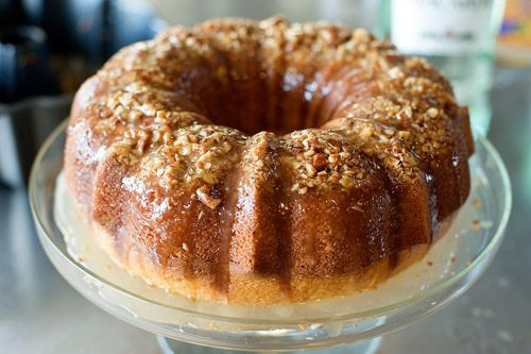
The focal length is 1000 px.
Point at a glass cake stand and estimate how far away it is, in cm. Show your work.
Pixel: (284, 318)
Edge pixels: (63, 275), (483, 271)
Span in pixels = √((483 − 63)² + (275 − 271)²) = 420 px
Real span ≈ 25.5 cm
Distance = focal length × real span / span in pixels = 1000 × 25.5 / 420 = 60.7 cm
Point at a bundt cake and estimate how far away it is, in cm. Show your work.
Pixel: (268, 161)
Edge pixels: (67, 157), (465, 161)
Span in pixels = √((465 − 67)² + (161 − 157)²) = 398 px
Real span ≈ 24.5 cm
Distance = focal length × real span / span in pixels = 1000 × 24.5 / 398 = 61.6 cm
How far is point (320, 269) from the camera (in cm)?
59.3
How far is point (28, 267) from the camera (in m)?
0.815
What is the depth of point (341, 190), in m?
0.587
